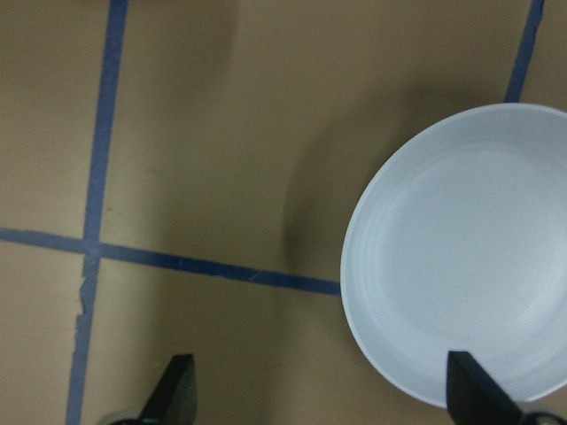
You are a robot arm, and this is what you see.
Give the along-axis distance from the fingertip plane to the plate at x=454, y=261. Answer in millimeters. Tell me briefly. Approx. 121 millimeters.
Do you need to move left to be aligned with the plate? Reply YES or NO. NO.
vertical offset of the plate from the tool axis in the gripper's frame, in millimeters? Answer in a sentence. The plate is 12 millimeters up.
